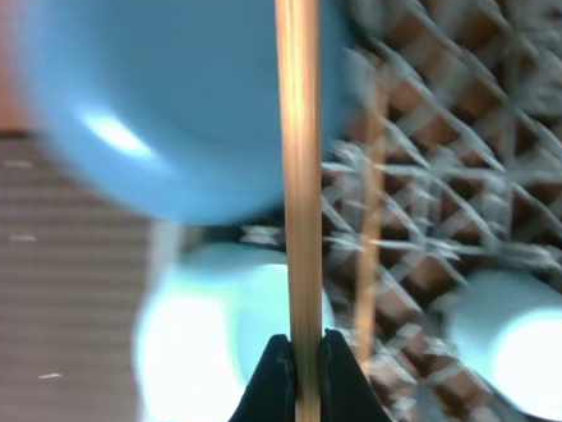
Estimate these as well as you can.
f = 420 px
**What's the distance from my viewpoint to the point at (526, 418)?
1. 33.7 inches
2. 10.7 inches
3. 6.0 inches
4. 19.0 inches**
2

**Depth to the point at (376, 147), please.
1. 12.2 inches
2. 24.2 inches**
1

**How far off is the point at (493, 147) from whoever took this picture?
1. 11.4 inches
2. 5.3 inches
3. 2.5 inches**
1

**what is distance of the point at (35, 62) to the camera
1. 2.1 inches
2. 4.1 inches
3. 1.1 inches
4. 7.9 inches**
4

